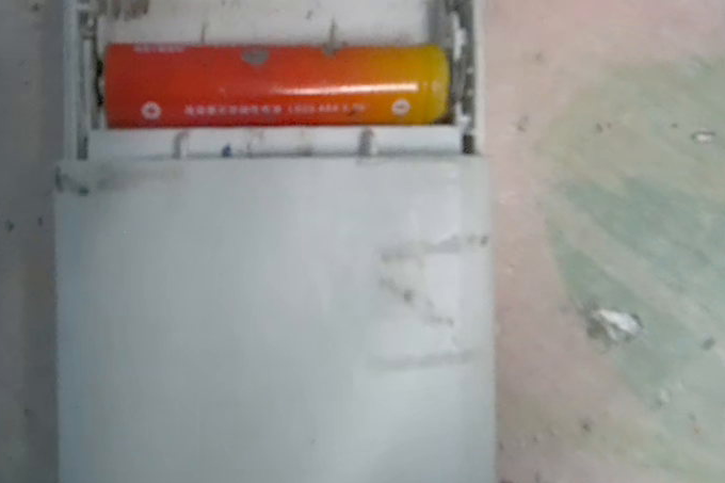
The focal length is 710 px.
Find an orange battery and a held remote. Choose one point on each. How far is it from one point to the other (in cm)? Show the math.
Orange battery: pixel (276, 85), depth ≈ 9.2 cm
Held remote: pixel (276, 386), depth ≈ 8.5 cm
Difference in the image plane ≈ 3.4 cm
Depth difference = 9.2 - 8.5 = 0.7 cm
Total distance = √(difference in the image plane² + depth difference²) = √(3.4² + 0.7²) = 3.5 cm
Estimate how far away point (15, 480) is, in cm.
10.9
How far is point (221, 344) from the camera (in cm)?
8.5
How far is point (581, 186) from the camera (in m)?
0.100
